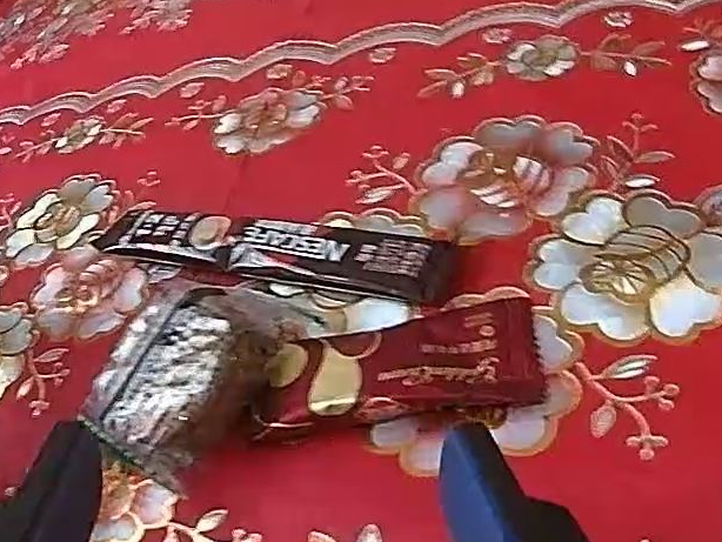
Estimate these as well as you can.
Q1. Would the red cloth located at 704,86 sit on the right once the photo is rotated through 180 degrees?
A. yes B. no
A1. B.

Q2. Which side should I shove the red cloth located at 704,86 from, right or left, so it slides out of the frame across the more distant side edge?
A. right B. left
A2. A.

